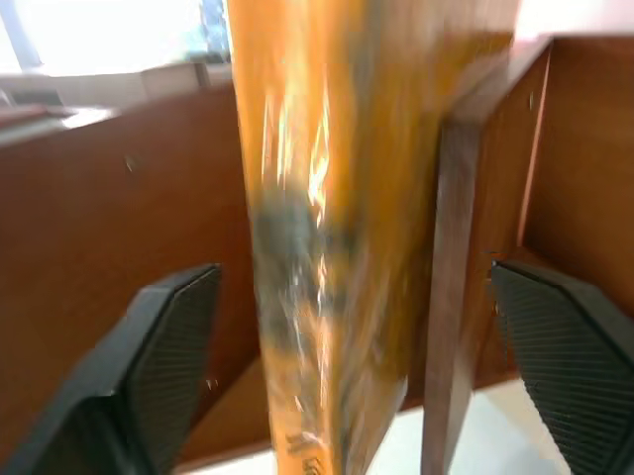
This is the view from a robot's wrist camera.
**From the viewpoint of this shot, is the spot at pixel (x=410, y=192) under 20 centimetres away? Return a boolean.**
true

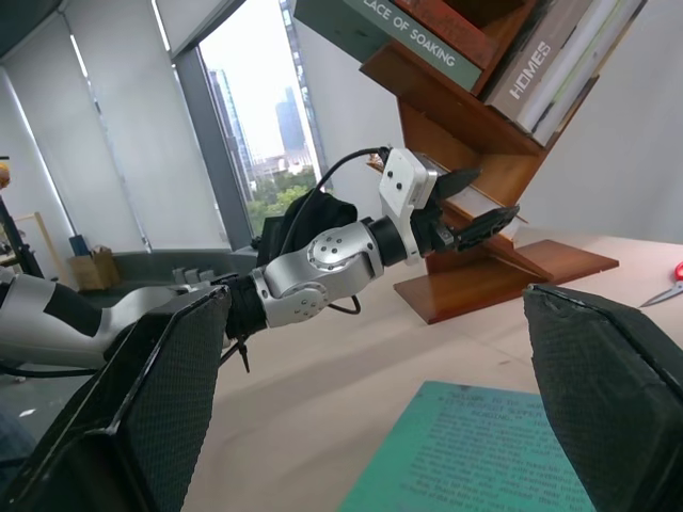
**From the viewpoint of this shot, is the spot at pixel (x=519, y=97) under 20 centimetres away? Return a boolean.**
false

